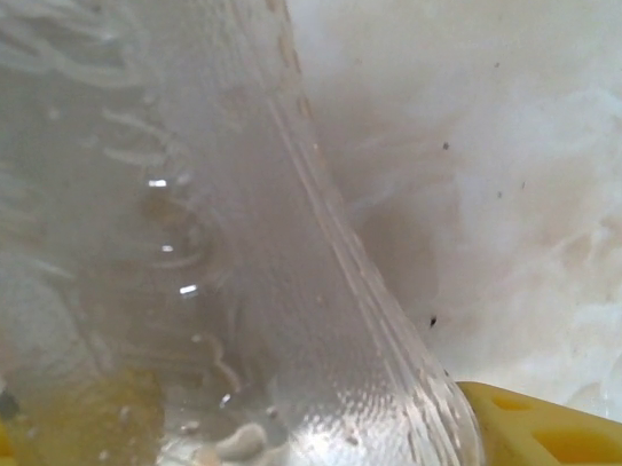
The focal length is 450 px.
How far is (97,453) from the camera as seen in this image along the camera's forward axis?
0.06 metres

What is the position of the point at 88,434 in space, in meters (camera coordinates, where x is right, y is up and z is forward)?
(-0.033, -0.030, 0.065)

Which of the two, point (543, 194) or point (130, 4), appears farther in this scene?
point (543, 194)

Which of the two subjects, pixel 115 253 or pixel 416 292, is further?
pixel 416 292

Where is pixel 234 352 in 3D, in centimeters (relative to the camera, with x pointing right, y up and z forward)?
(-1.4, -2.2, 8.4)

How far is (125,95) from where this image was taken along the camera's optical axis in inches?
3.38

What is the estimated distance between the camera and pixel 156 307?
8.5cm

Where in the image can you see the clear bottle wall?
(229, 302)

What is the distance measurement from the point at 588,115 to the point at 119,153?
0.11 meters

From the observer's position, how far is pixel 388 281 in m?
0.11

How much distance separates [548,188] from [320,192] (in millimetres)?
59

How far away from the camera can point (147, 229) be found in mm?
87

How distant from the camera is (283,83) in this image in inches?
3.75

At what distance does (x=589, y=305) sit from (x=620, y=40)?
6.6 cm

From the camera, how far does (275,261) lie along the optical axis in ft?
0.28

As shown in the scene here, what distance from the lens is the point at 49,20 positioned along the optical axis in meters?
0.08

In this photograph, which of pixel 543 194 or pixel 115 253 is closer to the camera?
pixel 115 253

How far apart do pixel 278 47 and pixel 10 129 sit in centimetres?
5.5
